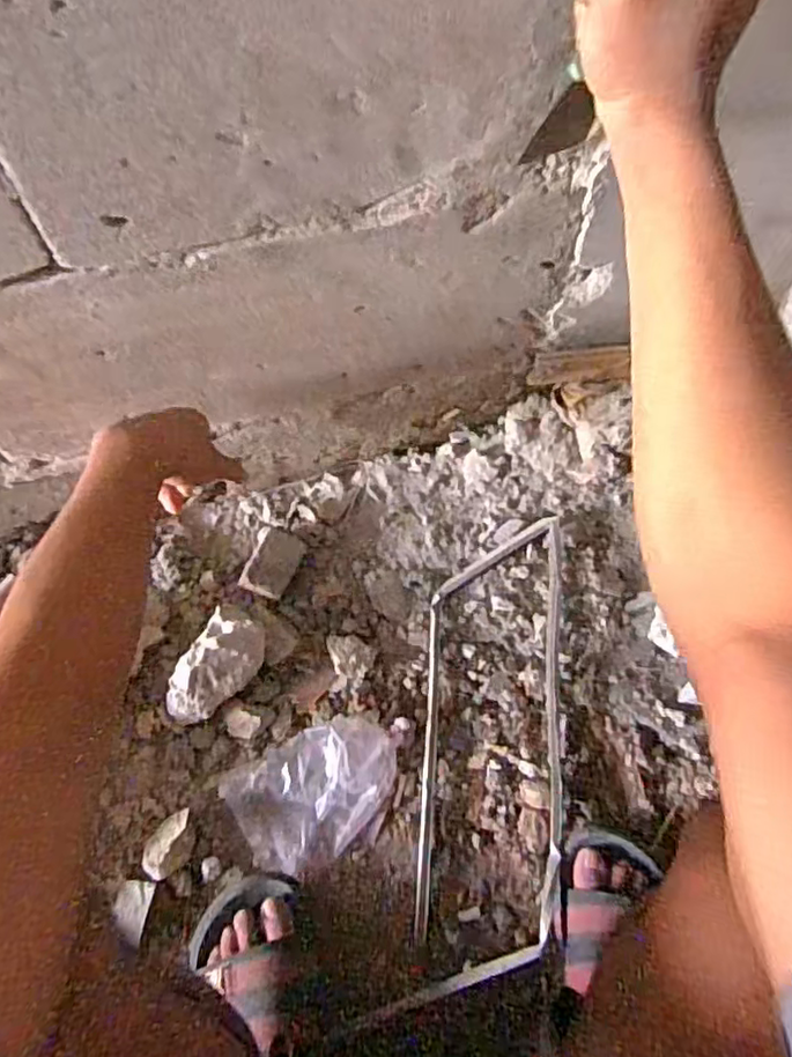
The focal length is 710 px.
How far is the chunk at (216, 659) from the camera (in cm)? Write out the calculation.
Endpoints: (255, 619), (177, 723)
True span ~ 12.4 cm
Span in pixels = sqrt((255 - 177)**2 + (723 - 619)**2) = 130 px
Depth = focal length * true span / span in pixels = 710 * 12.4 / 130 = 67.7 cm
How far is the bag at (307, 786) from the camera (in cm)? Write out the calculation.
Endpoints: (237, 827), (396, 741)
True span ~ 17.0 cm
Span in pixels = sqrt((396 - 237)**2 + (827 - 741)**2) = 181 px
Depth = focal length * true span / span in pixels = 710 * 17.0 / 181 = 66.7 cm
